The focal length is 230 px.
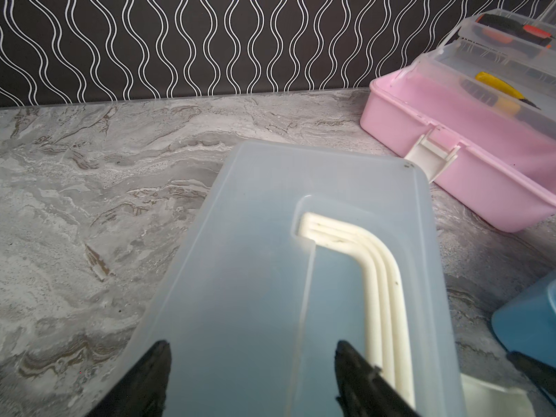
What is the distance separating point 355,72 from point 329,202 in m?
0.467

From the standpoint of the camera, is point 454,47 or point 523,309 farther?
point 454,47

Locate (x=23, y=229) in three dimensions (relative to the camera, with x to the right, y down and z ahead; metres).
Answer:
(-0.281, 0.023, 0.231)

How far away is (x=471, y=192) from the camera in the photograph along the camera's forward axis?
319 mm

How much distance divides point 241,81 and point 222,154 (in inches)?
7.85

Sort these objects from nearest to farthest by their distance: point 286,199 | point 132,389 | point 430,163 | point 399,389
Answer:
1. point 132,389
2. point 399,389
3. point 286,199
4. point 430,163

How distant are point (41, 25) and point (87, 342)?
0.429 meters

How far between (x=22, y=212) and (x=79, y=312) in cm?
14.5

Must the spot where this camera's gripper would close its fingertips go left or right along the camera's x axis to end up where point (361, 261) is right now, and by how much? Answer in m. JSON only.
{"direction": "right", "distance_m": 0.054}

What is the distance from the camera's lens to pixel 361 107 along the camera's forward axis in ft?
1.478

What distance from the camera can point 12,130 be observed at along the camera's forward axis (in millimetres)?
300

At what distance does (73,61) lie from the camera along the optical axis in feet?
1.130

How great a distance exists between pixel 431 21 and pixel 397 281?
56.3cm

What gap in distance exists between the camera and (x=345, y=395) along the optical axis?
8.9cm

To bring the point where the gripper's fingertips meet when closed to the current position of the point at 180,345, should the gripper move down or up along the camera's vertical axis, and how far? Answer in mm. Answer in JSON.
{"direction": "down", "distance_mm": 29}

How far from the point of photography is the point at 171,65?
39.4 cm

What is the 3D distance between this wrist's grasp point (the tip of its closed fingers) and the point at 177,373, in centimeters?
6.8

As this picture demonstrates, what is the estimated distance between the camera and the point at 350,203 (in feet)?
0.508

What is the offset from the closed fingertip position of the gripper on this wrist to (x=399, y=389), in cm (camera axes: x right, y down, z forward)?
(6.7, 3.4, 2.5)

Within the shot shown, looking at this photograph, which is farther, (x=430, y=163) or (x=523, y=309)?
(x=430, y=163)

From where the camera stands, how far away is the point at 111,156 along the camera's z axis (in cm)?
29.7

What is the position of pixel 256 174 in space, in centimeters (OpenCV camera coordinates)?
(-1.9, -2.6, 18.7)

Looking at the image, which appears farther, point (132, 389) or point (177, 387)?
point (177, 387)

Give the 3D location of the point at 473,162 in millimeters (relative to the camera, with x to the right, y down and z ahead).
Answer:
(243, -56, 319)

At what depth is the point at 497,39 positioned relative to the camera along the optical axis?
41.2 centimetres

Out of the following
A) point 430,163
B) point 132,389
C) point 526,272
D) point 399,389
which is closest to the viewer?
point 132,389

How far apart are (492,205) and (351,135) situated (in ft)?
0.657
